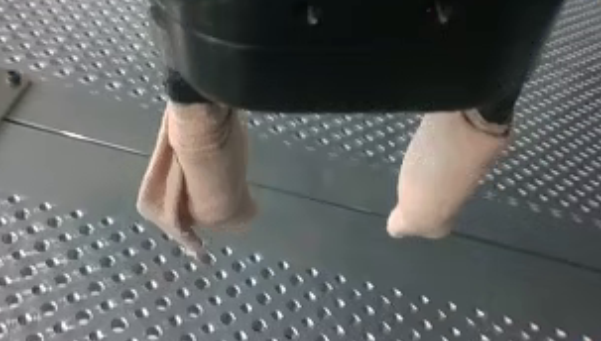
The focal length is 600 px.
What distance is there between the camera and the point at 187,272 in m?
0.38

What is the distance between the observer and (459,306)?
421 mm

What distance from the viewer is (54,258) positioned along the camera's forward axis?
0.37 metres

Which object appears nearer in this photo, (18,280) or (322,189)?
(18,280)

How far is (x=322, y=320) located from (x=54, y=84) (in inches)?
11.09

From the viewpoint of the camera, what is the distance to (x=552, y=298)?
1.478ft

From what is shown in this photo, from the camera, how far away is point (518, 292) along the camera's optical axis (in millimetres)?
445

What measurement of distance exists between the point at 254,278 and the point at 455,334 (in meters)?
0.14

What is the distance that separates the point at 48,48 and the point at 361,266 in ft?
1.04

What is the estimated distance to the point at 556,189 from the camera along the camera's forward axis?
1.798 ft

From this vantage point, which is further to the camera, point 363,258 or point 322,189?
point 322,189

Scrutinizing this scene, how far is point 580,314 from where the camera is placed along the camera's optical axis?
0.45 m

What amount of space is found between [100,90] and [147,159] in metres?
0.09

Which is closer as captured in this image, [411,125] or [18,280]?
[18,280]

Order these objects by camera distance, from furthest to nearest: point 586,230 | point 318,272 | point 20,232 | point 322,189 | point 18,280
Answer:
point 586,230, point 322,189, point 318,272, point 20,232, point 18,280

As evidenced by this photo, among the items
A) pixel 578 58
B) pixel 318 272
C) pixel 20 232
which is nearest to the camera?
pixel 20 232

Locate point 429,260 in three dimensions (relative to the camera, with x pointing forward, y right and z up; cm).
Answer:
(44.5, 9.5, -6.6)

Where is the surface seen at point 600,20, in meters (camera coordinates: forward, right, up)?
(0.857, 0.421, 0.211)

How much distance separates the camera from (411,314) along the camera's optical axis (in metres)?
0.41

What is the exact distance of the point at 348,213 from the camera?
18.04 inches

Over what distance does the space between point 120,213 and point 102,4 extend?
261 mm

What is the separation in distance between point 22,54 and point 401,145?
0.33 m

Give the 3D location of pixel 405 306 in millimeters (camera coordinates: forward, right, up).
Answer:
(409, 71, -92)
